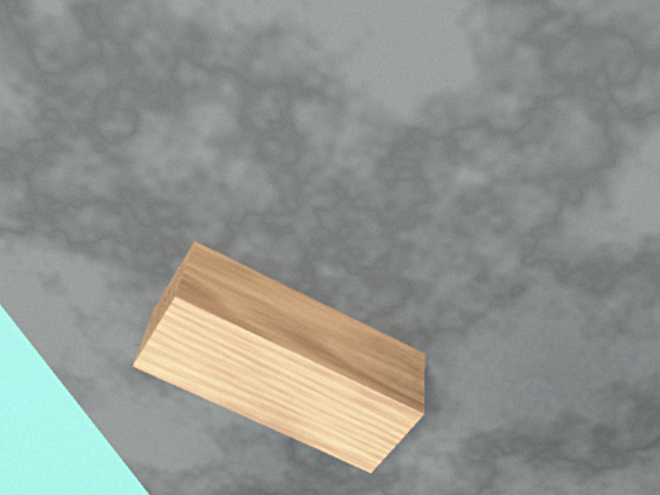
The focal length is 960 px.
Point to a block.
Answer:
[283,359]

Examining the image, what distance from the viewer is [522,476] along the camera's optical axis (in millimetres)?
316

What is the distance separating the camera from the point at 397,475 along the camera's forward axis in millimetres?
321

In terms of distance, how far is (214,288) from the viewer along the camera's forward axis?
0.858ft

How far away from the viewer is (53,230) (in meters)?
0.274

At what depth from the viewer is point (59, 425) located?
1.066 ft

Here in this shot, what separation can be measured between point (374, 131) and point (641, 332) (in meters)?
0.100

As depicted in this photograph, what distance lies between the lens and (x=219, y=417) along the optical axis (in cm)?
31.2

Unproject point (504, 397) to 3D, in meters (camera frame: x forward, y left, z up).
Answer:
(0.296, -0.054, -0.046)

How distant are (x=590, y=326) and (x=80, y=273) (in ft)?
0.487

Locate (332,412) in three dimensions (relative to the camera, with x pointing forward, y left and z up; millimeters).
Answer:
(272, -1, -46)

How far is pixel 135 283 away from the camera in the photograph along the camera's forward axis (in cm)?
28.2

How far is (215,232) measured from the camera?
0.269 m
